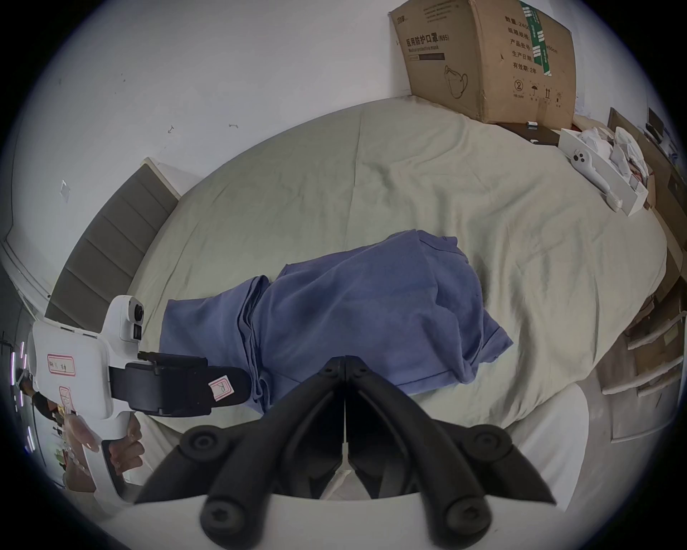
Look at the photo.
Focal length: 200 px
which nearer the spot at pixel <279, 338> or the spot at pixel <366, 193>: the spot at pixel <279, 338>
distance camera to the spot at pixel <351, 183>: 34 centimetres
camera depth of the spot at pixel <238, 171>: 66 centimetres
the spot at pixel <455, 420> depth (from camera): 13 centimetres
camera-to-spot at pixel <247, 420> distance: 17 centimetres
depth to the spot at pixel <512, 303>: 16 centimetres
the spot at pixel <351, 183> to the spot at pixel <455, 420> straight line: 37 centimetres
